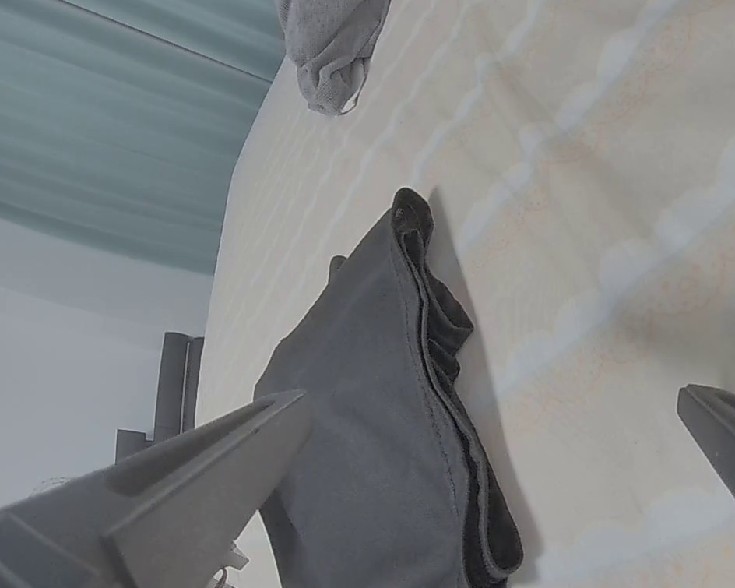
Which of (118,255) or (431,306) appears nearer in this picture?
(431,306)

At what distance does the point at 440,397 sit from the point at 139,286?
292.9 cm

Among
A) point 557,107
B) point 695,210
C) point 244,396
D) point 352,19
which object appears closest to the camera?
point 695,210

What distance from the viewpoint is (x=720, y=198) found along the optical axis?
0.089 m

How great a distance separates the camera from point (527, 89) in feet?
0.572

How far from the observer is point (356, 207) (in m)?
0.352

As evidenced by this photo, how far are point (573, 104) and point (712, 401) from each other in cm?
13.6

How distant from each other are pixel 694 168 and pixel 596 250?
0.047 metres

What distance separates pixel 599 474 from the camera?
122 millimetres

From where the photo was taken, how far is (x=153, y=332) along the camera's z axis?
2664mm

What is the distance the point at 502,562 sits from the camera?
141 millimetres

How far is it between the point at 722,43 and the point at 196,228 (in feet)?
8.875

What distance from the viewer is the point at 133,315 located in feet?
8.449

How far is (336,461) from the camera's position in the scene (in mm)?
261

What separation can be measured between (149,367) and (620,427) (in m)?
3.193

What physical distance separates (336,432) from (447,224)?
14.8cm

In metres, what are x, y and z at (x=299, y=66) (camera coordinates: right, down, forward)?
(-0.090, -0.251, 0.422)

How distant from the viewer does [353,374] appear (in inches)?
10.02

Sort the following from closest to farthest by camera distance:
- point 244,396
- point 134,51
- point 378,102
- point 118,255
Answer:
point 378,102, point 244,396, point 134,51, point 118,255

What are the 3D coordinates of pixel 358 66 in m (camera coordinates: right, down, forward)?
(-0.021, -0.258, 0.426)

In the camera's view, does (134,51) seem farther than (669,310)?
Yes

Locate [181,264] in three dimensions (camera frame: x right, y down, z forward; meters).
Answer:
(-1.289, -0.160, 2.800)
